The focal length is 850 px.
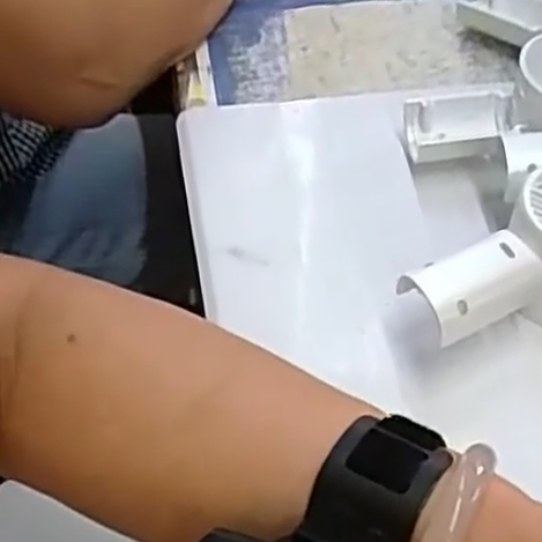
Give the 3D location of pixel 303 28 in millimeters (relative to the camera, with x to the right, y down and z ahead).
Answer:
(21, -146, 519)

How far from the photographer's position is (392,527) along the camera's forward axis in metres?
0.26

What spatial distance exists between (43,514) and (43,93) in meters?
0.25

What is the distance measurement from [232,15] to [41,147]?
0.652ft

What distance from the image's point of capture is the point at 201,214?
16.52 inches

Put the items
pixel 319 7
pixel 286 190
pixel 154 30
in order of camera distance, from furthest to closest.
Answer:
pixel 319 7 > pixel 154 30 > pixel 286 190

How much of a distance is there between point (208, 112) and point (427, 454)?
0.26m

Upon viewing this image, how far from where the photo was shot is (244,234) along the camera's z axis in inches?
16.18

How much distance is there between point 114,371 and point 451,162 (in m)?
0.22

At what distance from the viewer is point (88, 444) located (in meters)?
0.30

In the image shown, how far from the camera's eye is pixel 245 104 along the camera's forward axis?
478 mm

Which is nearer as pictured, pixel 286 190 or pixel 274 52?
pixel 286 190

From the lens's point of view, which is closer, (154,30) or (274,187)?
(274,187)

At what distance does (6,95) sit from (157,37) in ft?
0.27

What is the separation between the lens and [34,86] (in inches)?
17.59

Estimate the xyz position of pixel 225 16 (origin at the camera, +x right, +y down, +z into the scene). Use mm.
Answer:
(-25, -151, 521)

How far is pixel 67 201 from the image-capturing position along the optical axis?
0.67 metres

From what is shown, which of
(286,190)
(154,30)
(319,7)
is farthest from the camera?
(319,7)

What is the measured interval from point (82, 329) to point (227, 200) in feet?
0.44

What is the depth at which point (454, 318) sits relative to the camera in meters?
0.34

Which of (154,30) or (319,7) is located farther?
(319,7)

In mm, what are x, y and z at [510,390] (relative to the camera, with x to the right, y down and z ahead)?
(104, 52, 357)

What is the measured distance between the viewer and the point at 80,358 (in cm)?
30.7
